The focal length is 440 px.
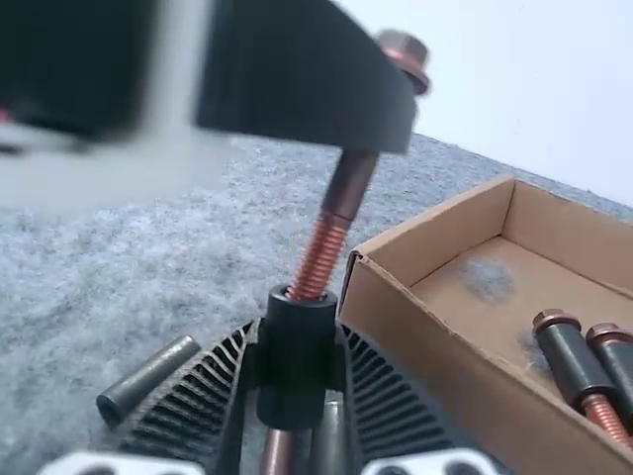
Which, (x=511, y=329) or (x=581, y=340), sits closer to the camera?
(x=581, y=340)

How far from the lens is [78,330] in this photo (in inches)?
7.09

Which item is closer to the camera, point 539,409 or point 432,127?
point 539,409

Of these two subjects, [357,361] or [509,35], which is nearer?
[357,361]

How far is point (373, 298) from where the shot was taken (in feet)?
0.57

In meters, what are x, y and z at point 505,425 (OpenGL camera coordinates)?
(0.059, -0.061, -0.147)

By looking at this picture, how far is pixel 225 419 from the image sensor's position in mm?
85

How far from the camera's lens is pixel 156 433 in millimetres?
79

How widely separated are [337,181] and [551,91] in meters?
0.33

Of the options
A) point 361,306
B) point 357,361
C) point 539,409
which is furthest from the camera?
point 361,306

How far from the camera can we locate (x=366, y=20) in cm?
44.2

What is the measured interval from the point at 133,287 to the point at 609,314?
0.24m

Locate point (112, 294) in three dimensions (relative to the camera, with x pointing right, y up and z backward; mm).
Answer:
(-96, -25, -200)

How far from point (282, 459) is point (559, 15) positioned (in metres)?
0.38

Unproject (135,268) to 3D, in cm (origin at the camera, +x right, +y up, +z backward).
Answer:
(-9.2, -1.5, -21.6)

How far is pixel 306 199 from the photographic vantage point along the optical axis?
0.30m

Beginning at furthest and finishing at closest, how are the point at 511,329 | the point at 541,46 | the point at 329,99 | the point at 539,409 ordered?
the point at 541,46 > the point at 511,329 > the point at 539,409 > the point at 329,99

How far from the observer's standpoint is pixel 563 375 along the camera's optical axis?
17.8 cm

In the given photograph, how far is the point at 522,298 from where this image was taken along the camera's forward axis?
234 millimetres

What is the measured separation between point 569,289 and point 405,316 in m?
0.13

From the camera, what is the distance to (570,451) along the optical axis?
133 millimetres

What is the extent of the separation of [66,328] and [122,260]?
0.05 meters

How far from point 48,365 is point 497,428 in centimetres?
16.1
